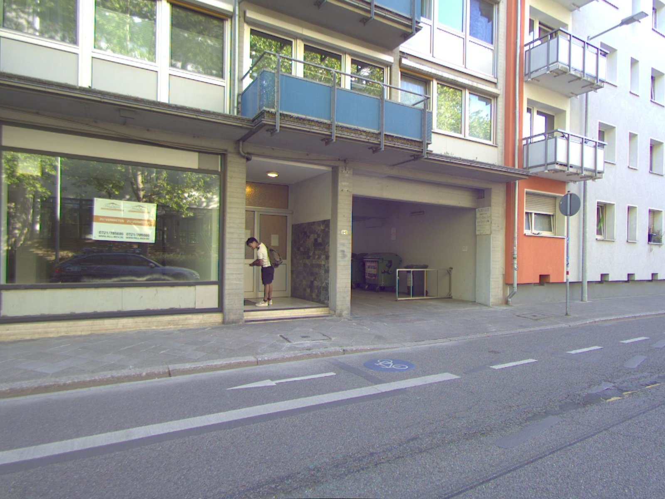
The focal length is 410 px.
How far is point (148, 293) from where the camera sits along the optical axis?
757 cm

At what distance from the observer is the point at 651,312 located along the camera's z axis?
37.3 feet

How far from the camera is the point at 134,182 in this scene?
973 centimetres

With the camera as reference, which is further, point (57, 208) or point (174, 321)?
point (57, 208)

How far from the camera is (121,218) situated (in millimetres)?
7399

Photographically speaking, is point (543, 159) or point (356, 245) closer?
point (543, 159)

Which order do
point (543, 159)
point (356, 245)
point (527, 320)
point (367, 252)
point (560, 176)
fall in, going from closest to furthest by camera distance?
1. point (527, 320)
2. point (543, 159)
3. point (560, 176)
4. point (367, 252)
5. point (356, 245)

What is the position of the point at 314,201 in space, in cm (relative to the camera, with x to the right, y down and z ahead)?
(-47, -117, 1024)

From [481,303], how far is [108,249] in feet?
55.3

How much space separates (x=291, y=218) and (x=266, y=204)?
2.56ft

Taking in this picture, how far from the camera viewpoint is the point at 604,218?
604 inches

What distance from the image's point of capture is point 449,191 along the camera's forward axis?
12.0 meters

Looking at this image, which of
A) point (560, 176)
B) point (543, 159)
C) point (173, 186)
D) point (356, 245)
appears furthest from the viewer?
point (356, 245)

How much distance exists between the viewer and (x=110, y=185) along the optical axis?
1281 cm

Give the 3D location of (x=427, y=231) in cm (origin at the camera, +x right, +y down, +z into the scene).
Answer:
(339, -62, 1452)

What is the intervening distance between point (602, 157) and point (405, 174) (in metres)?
9.63

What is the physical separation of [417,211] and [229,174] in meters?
8.56

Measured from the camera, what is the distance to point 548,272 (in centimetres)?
1329

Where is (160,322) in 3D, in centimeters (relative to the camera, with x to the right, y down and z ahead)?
(-322, 130, 765)

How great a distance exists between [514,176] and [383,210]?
5805 millimetres

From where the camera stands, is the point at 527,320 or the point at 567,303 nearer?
the point at 527,320

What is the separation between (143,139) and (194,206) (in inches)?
100

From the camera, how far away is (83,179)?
1182cm
